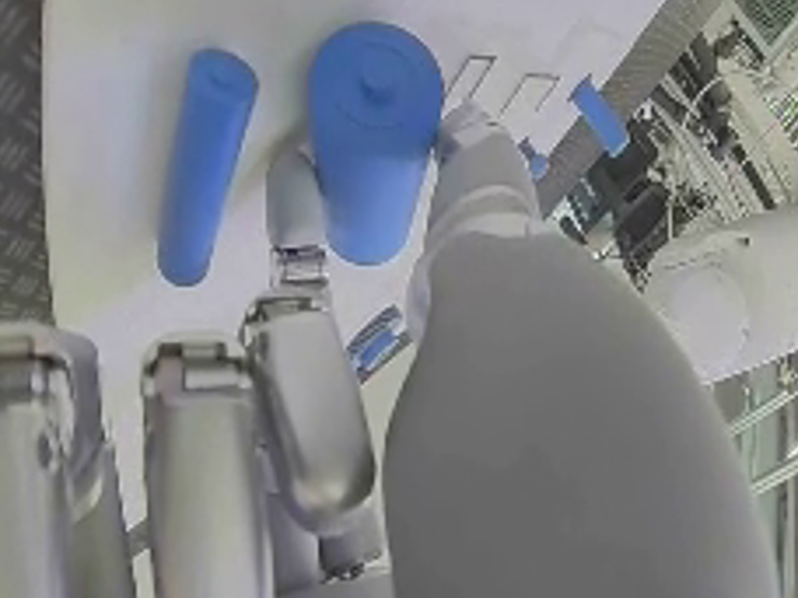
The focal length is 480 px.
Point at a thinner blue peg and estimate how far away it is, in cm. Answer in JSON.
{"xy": [204, 162], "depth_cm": 8.8}
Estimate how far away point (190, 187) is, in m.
0.092
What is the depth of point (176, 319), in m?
0.155
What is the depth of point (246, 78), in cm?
8.5
